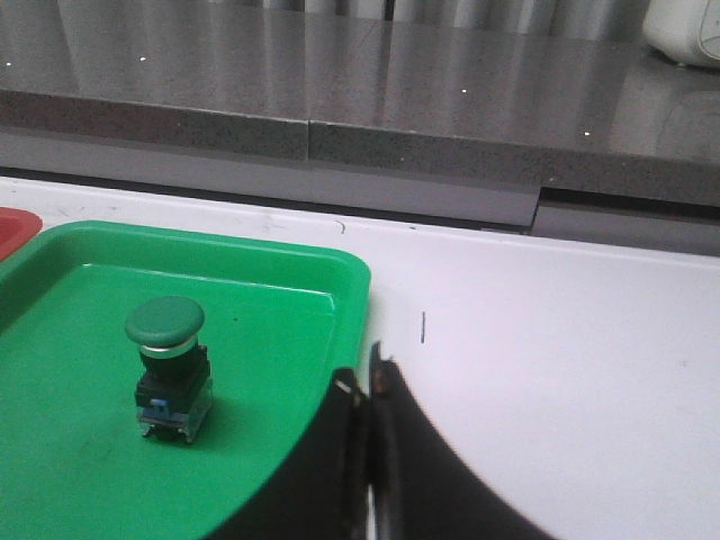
Input: From the camera, how far is pixel (60, 501), in mm? No need to be exact.
Output: 273 mm
Input: From the camera, how far is pixel (533, 368), in mm? No need to be exact.
Output: 384 mm
Input: From the camera, how far is pixel (528, 473), in mm? No need to be exact.
Output: 308 mm
Input: From the camera, how far is pixel (582, 205), in mm? No need to be exact.
Output: 536 mm
Input: From the camera, how far is pixel (299, 469), in mm? No need to be exact.
Output: 76 mm
Input: From the camera, how far is pixel (34, 145), in mm? No need to be exact.
Output: 569 mm
Input: Work out how far pixel (54, 304) is from the camera's viewpoint. Report lengths in mm. No need to be exact.
Output: 403 mm
Input: I'm wondering how far pixel (528, 473) is from pixel (54, 304). Report lengths in mm. No need to be exact.
Output: 338 mm
